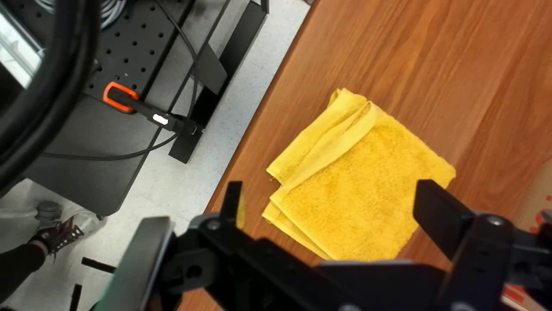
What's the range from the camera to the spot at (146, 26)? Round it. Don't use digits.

sixteen inches

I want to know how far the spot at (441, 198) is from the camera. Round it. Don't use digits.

five inches

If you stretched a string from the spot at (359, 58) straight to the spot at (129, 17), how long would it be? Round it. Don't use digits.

twelve inches

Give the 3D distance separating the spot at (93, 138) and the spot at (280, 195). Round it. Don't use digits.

ten inches

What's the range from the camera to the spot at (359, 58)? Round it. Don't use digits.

fifteen inches

